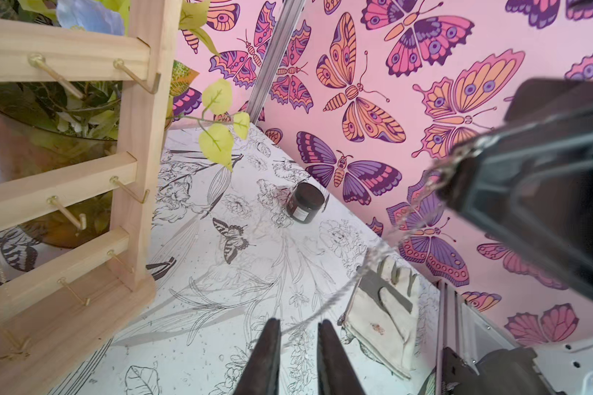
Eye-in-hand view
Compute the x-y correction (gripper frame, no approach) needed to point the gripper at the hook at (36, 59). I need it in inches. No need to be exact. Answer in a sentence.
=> In the end effector's frame, pointing the fingers straight at the hook at (36, 59) calls for a shift of 5 inches to the left and 4 inches up.
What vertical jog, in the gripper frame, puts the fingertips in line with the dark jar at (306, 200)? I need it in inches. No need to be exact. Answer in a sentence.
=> The up/down offset of the dark jar at (306, 200) from the tool axis, in the gripper's frame, is 6 inches down.
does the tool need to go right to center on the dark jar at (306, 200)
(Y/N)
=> Y
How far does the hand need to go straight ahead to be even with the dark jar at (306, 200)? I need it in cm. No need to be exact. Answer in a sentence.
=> To be level with the dark jar at (306, 200), the gripper must still advance 41 centimeters.
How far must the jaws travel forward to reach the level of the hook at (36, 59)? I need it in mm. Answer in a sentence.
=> For the fingertips to be even with the hook at (36, 59), the arm must advance 70 millimeters.
